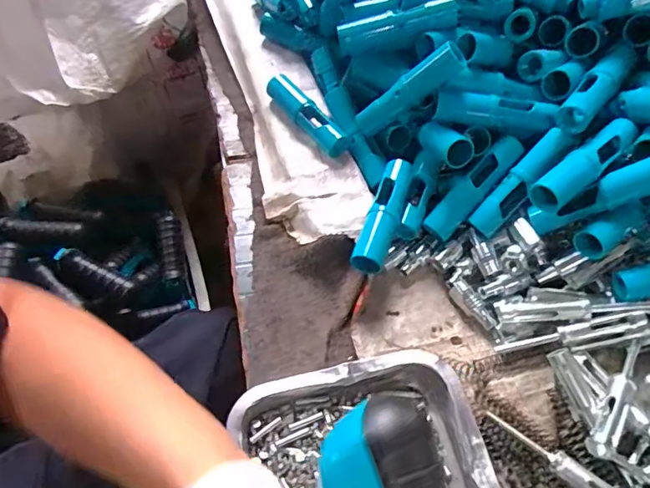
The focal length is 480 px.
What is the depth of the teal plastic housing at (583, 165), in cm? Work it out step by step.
Endpoints: (534, 205), (635, 125)
Actual span ≈ 11.6 cm
Span in pixels = √((635 − 534)² + (205 − 125)²) = 129 px
Distance from the camera = focal length × actual span / span in pixels = 480 × 11.6 / 129 = 43.2 cm
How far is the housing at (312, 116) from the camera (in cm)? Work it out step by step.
Endpoints: (270, 79), (343, 153)
Actual span ≈ 11.6 cm
Span in pixels = √((343 − 270)² + (153 − 79)²) = 104 px
Distance from the camera = focal length × actual span / span in pixels = 480 × 11.6 / 104 = 53.5 cm
